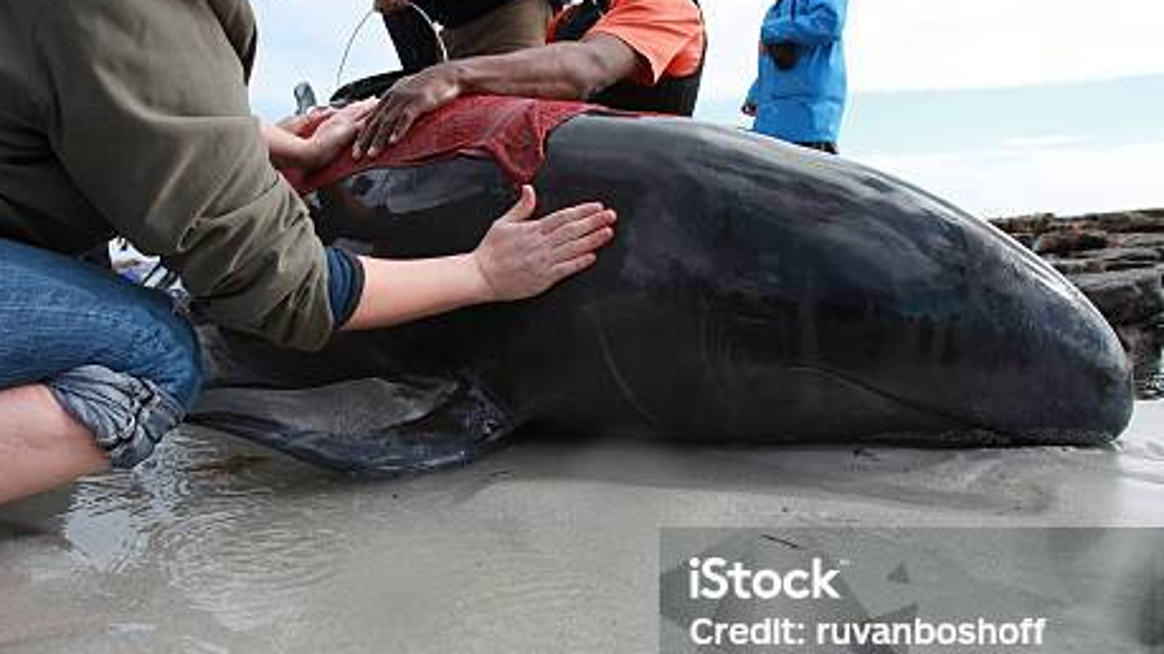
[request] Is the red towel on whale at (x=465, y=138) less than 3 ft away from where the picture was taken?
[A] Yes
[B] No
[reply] B
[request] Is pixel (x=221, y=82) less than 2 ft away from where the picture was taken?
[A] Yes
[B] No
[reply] B
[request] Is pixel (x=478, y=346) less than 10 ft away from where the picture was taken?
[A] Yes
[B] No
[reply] A
